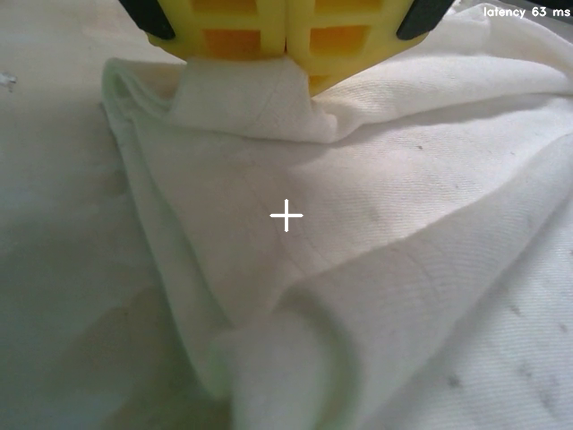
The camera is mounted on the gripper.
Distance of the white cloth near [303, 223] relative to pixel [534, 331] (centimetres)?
5.4 centimetres
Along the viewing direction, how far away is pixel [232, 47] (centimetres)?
7.1 centimetres
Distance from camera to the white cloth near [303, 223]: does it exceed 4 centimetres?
Yes
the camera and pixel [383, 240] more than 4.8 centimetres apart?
Yes
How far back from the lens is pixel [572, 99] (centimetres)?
16.9 centimetres
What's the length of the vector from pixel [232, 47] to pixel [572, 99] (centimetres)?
18.0 centimetres
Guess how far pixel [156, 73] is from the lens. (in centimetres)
7.9 centimetres
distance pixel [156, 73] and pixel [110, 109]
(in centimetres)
1.3 centimetres
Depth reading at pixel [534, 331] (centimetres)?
7.3 centimetres
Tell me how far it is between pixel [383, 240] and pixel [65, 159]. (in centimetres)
6.3 centimetres
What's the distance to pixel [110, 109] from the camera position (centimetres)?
7.5 centimetres
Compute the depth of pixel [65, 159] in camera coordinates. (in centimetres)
6.5 centimetres
